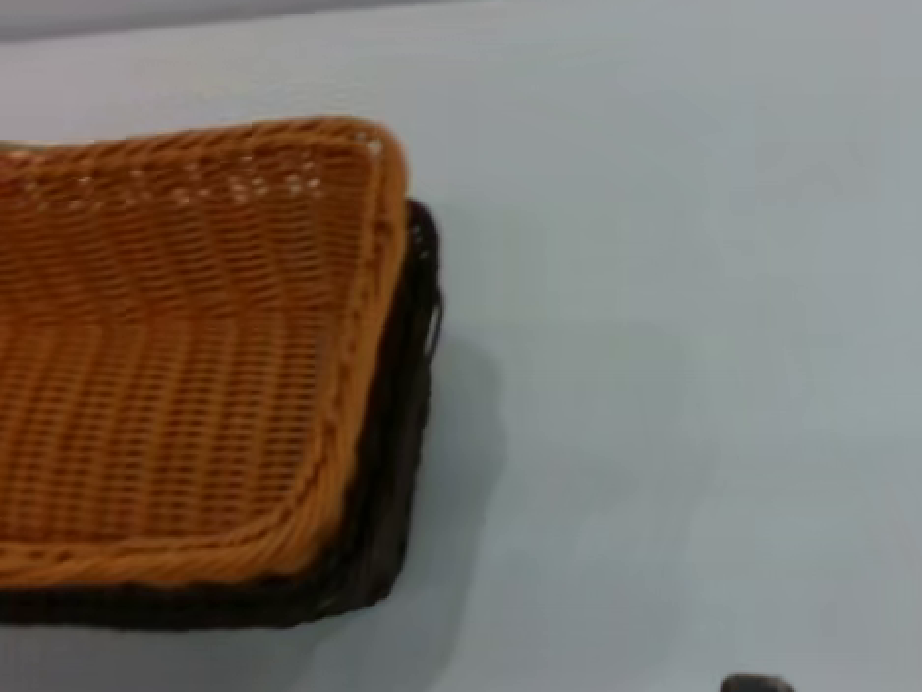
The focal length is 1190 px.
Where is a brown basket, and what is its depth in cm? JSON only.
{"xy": [177, 345], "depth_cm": 57.8}
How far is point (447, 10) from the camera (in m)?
0.725
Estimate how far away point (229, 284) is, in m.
0.571
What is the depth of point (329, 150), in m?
0.506
